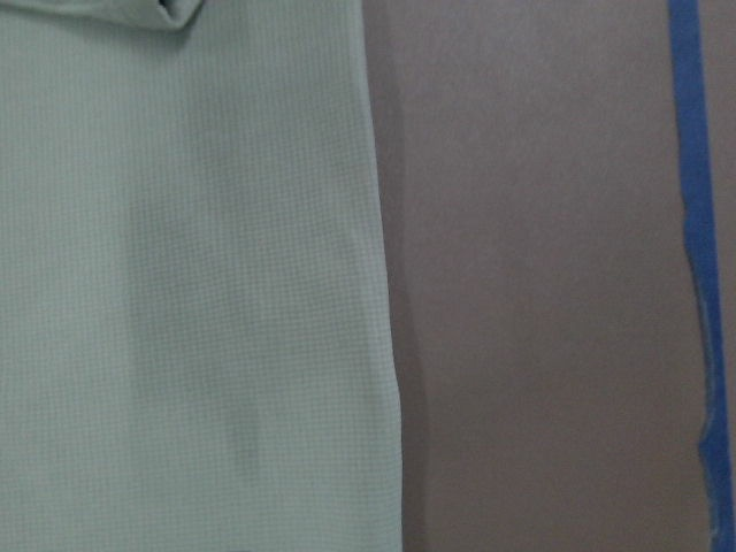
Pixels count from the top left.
**Question:** Looking at this photo, would you say the spot at (620, 384) is nearer to the camera than the spot at (75, 76)?
A: Yes
B: No
**Answer:** A

**Question:** At what distance from the camera does the spot at (465, 163) appear?
A: 18.4 cm
B: 38.6 cm
**Answer:** A

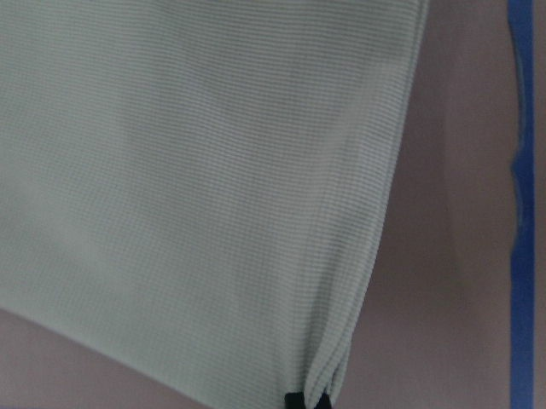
**Question:** Looking at this photo, would you say the spot at (495, 94) is nearer to the camera than the spot at (78, 123)?
A: No
B: Yes
**Answer:** B

**Question:** At what distance from the camera does the spot at (333, 100) appear?
A: 10.6 cm
B: 17.2 cm
**Answer:** B

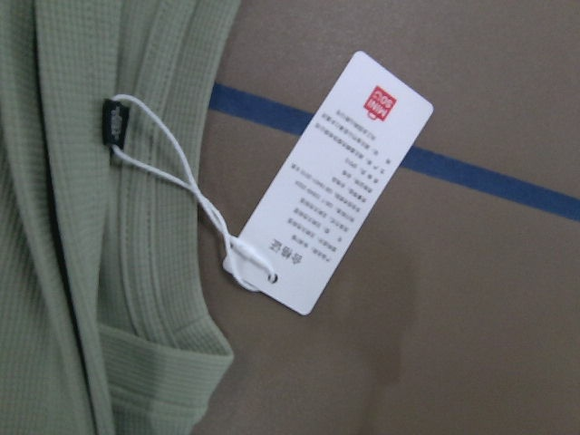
**Question:** Looking at this photo, would you say the spot at (439, 238) is nearer to the camera than the spot at (209, 390)?
A: Yes
B: No
**Answer:** B

**Question:** At what distance from the camera does the spot at (236, 421) appear?
A: 43.4 cm
B: 16.1 cm
C: 71.3 cm
D: 26.4 cm
**Answer:** B

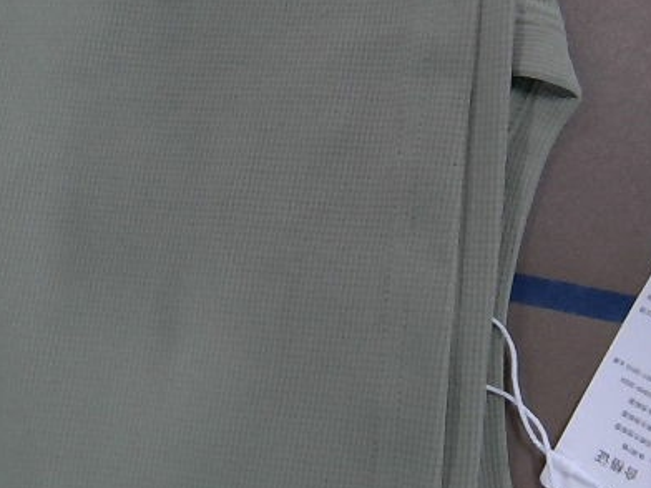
**Question:** At what distance from the camera does the spot at (143, 460) appear?
A: 8.1 cm
B: 17.7 cm
C: 26.1 cm
D: 12.0 cm
**Answer:** C

